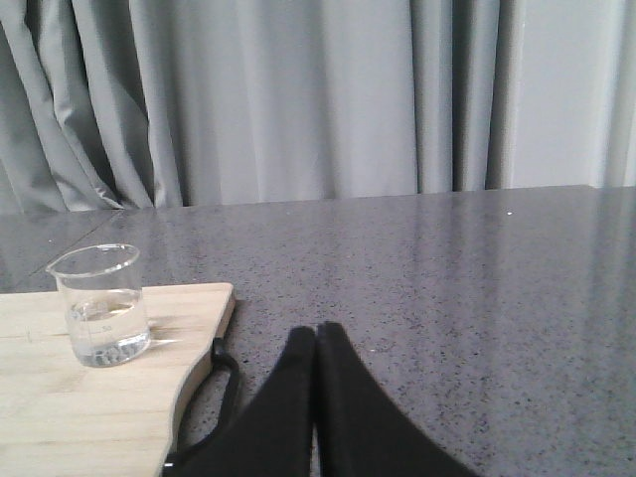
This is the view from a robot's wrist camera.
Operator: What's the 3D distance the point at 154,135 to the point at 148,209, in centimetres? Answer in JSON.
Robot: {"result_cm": 10.7}
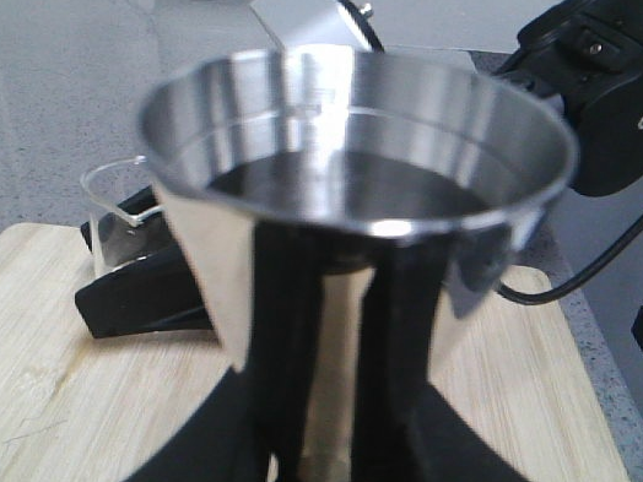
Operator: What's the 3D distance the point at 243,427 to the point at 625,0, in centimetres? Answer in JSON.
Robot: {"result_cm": 24.7}
